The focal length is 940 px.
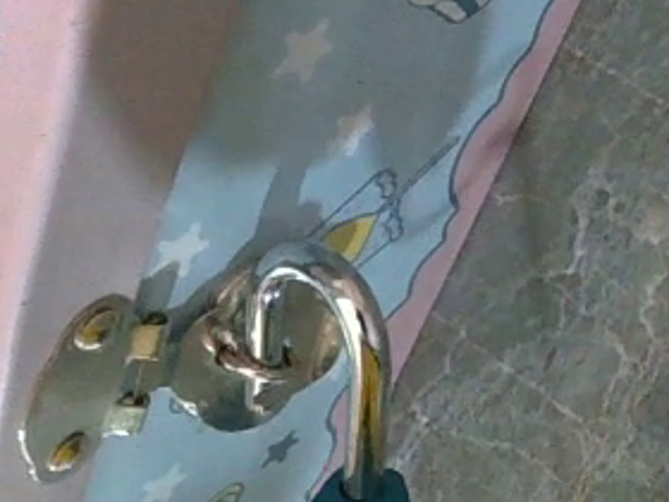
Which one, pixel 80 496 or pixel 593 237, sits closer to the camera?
pixel 80 496

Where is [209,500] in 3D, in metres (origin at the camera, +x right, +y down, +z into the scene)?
(-0.017, 0.034, 0.126)

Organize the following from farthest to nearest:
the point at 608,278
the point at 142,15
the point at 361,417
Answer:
the point at 608,278 → the point at 361,417 → the point at 142,15

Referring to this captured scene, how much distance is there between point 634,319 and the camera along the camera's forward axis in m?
0.122

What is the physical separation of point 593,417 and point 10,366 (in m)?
0.080

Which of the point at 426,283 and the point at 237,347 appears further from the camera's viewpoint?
the point at 426,283

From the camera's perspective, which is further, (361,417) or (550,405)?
(550,405)

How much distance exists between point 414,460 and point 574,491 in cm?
2.9

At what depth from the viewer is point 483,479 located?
5.62 inches

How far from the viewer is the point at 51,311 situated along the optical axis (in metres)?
0.081

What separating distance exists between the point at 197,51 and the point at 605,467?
3.34 inches

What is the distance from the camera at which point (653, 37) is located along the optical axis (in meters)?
0.114

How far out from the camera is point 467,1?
0.098m

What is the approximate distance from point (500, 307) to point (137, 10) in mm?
81

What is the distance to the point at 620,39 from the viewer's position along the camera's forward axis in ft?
0.383

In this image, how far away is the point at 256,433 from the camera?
4.93 inches

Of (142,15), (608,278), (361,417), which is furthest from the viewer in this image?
(608,278)

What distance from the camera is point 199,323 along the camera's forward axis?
0.321 feet

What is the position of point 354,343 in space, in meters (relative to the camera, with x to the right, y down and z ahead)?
(0.002, 0.009, 0.090)

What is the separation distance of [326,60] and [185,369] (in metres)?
0.037

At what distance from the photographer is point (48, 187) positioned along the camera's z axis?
0.240 feet

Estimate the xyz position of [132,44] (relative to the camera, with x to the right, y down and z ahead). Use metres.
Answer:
(-0.015, -0.016, 0.071)

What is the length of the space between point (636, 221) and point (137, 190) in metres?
0.068
